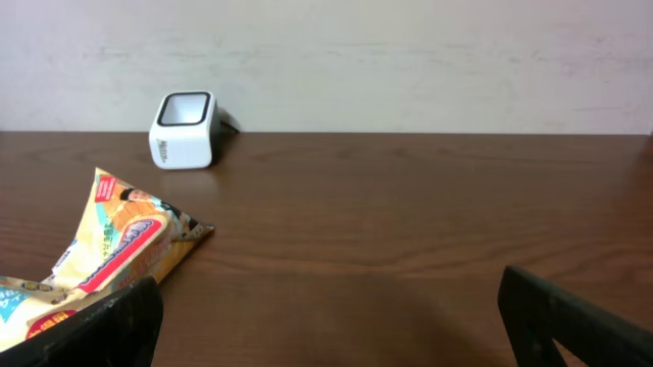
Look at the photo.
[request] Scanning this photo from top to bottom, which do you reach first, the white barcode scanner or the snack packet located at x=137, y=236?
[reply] the white barcode scanner
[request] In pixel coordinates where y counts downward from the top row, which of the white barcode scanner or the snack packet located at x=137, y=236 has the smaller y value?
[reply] the white barcode scanner
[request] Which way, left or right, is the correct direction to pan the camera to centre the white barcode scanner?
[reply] left
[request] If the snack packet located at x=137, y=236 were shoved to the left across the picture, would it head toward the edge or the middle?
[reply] the edge
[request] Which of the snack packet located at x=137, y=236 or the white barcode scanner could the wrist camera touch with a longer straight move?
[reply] the white barcode scanner
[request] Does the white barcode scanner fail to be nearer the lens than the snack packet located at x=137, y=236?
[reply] yes
